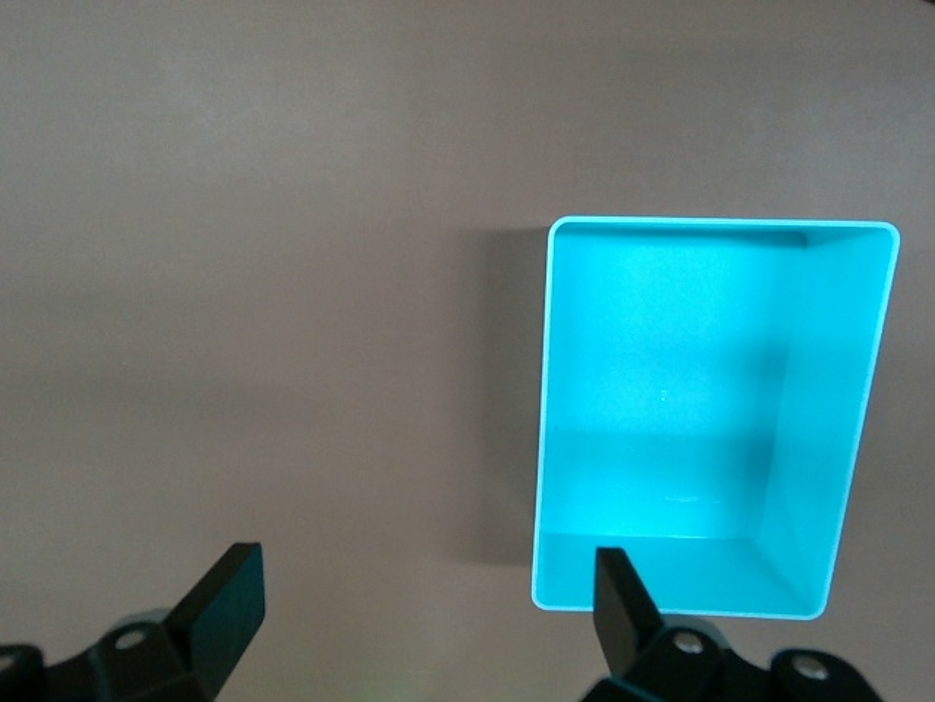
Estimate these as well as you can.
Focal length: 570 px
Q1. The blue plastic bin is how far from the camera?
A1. Approx. 51.2 cm

